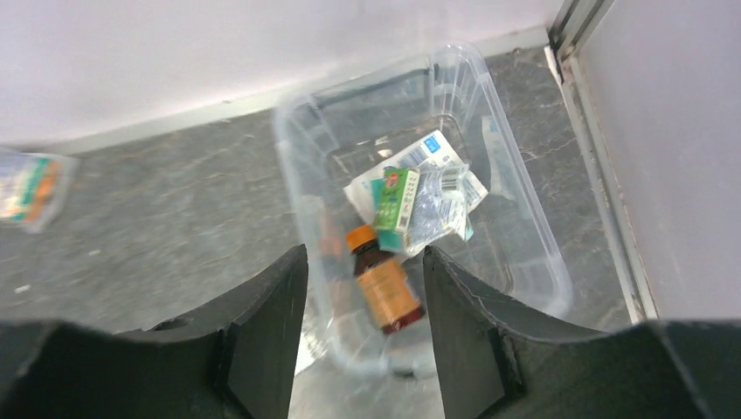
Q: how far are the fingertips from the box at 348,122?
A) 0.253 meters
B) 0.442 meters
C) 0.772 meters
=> A) 0.253 meters
